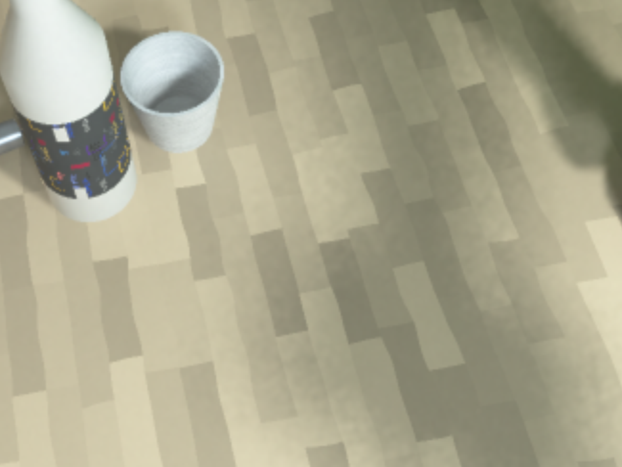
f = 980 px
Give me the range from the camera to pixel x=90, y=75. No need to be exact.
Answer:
about 63 cm
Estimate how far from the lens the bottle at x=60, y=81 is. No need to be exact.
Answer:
about 62 cm
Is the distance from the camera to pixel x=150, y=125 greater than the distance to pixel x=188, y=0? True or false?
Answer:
false
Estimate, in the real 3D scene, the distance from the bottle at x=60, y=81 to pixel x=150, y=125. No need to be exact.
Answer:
about 16 cm
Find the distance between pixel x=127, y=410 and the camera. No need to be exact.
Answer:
about 72 cm
